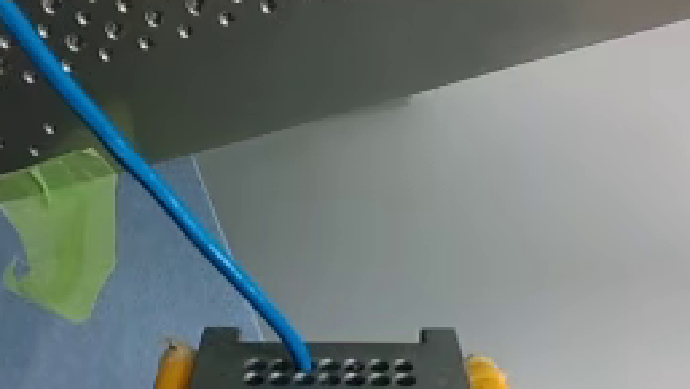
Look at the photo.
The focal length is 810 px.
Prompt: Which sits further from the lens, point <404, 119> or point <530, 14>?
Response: Point <404, 119>.

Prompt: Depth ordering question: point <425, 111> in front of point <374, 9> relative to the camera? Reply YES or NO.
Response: NO.

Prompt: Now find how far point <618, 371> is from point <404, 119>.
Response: About 0.314 meters.

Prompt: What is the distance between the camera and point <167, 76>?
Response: About 0.391 meters.

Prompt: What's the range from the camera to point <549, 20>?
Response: About 0.380 meters.

